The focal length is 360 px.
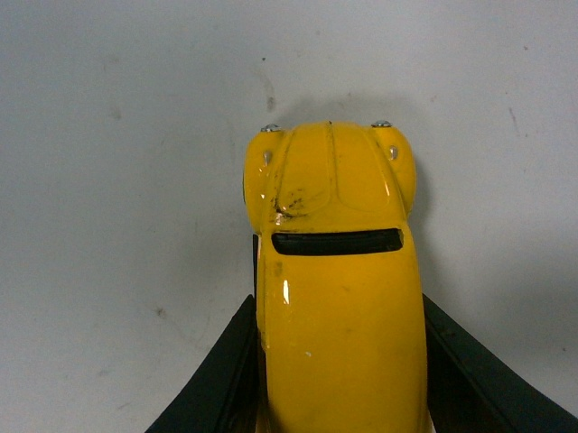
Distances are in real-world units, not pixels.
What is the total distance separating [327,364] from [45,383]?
92mm

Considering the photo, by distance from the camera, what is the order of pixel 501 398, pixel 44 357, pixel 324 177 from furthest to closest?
pixel 44 357 > pixel 324 177 > pixel 501 398

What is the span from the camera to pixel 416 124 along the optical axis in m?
0.130

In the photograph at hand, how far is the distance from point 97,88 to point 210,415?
11.9 centimetres

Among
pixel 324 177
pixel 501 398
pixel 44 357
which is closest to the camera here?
pixel 501 398

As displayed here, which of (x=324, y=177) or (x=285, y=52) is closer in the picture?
(x=324, y=177)

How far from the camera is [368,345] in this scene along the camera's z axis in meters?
0.075

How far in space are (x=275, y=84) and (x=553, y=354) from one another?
0.130m

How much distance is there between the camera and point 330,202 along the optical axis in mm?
87

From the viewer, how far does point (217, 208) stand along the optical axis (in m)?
0.120

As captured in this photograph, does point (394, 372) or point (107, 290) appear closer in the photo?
point (394, 372)

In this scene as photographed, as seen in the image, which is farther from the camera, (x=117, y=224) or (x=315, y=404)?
(x=117, y=224)

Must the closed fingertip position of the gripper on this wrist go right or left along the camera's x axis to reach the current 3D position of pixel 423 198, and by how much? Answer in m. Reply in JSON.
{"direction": "right", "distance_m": 0.038}

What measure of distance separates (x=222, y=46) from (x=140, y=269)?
86 mm

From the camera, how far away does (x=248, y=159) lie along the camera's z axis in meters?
0.097

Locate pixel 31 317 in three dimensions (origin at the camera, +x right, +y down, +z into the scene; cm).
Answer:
(-8.2, 3.1, 11.4)

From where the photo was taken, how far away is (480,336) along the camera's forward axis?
0.116m

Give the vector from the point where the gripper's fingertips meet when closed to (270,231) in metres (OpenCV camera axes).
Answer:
(-0.012, -0.020, -0.015)

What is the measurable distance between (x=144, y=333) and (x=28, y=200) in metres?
0.060

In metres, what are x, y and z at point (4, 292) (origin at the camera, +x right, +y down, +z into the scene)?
(-0.092, 0.023, 0.115)

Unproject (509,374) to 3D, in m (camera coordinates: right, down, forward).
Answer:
(0.042, 0.029, 0.067)

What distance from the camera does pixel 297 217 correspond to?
8.6cm

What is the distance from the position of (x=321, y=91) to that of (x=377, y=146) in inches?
1.81

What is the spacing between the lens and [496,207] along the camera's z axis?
0.406 feet

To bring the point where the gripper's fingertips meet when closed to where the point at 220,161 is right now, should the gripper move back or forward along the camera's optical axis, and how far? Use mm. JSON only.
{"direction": "forward", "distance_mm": 23}

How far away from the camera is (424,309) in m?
0.084

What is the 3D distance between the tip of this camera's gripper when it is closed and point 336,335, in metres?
0.026
